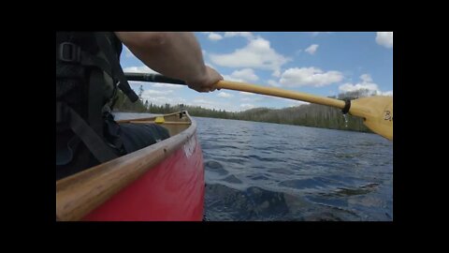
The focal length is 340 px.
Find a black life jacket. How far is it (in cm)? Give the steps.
Location: (86, 96)
Edge pixels: (80, 169), (90, 34)
Apparent span = sqrt((90 - 80)^2 + (169 - 34)^2) = 135 px
True span ≈ 49.8 cm
Depth = focal length * true span / apparent span = 340 * 49.8 / 135 = 125.4 cm
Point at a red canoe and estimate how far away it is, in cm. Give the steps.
Location: (140, 181)
Edge pixels: (56, 213), (202, 158)
Apparent span = sqrt((202 - 56)^2 + (213 - 158)^2) = 156 px
True span ≈ 63.0 cm
Depth = focal length * true span / apparent span = 340 * 63.0 / 156 = 137.3 cm
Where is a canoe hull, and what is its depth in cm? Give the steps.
Location: (161, 191)
Edge pixels: (86, 220), (203, 170)
Apparent span = sqrt((203 - 86)^2 + (220 - 170)^2) = 127 px
True span ≈ 60.3 cm
Depth = focal length * true span / apparent span = 340 * 60.3 / 127 = 161.4 cm
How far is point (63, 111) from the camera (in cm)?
116.3
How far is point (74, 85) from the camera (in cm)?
122.9
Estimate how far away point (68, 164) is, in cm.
125.7
